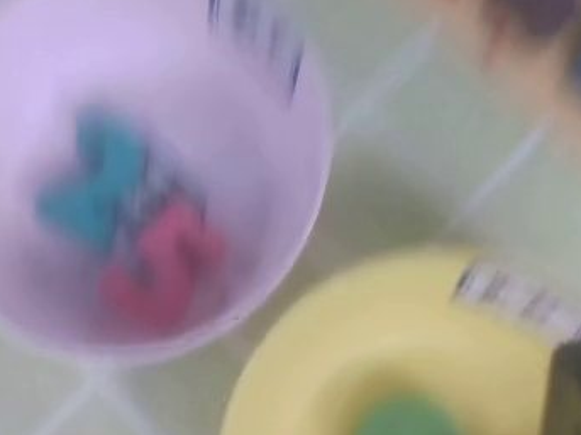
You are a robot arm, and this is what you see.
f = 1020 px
Operator: What's the camera's distance to the spot at (38, 141)?
Robot: 0.33 m
Operator: How far away from the viewer does the spot at (459, 379) sit?
Robot: 0.31 m
Operator: How far is the spot at (495, 151) away from the spot at (173, 405)?
Robot: 0.13 m
Operator: How far is the spot at (495, 151) from me, looking through this camera?
Robot: 0.33 m
Operator: So how far away from us is the spot at (39, 361) in this picture?
Robot: 0.32 m
Operator: What's the distance from my viewpoint to the spot at (173, 405)?
Robot: 0.32 m
